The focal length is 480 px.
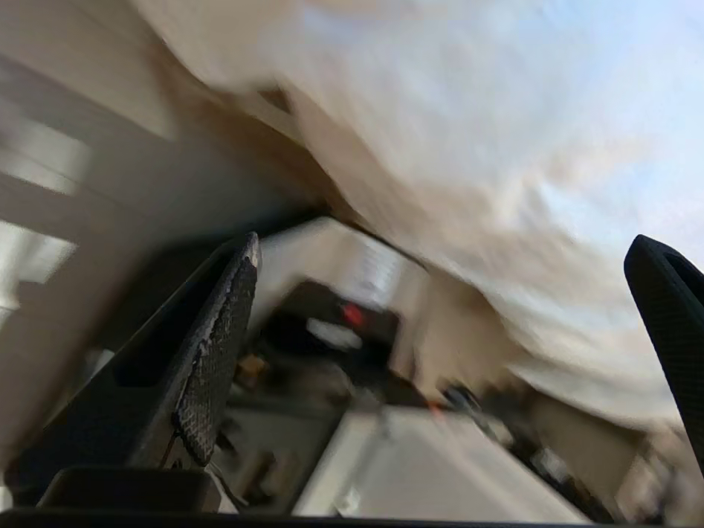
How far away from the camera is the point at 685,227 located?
1.878 ft

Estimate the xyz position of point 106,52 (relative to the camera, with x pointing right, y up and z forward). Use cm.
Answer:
(-32.3, 28.1, 68.3)

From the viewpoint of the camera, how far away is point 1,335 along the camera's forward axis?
0.771 m

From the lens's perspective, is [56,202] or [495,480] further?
[56,202]

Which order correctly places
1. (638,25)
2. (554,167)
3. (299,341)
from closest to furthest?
(638,25) → (554,167) → (299,341)

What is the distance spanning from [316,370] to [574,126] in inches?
18.79

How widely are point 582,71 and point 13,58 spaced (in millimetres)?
656

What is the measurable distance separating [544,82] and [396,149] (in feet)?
0.378

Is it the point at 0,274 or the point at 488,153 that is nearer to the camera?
the point at 488,153

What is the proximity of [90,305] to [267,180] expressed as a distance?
0.353m

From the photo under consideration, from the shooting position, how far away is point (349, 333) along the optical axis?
2.568 ft

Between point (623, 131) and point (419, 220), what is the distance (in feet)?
0.705

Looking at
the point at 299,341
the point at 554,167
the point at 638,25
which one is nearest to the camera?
the point at 638,25

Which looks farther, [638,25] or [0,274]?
[0,274]

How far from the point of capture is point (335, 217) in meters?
0.696

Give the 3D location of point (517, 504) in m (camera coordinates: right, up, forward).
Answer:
(0.159, -0.232, 0.450)

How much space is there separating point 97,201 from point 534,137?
0.653 meters

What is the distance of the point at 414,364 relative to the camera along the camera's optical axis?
93.6 cm

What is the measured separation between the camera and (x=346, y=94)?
335mm

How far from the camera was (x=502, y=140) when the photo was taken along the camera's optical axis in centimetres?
36.4

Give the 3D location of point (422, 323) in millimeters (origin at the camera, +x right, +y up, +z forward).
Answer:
(135, -113, 906)

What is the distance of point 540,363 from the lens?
0.893 meters

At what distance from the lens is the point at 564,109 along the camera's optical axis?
1.140 ft
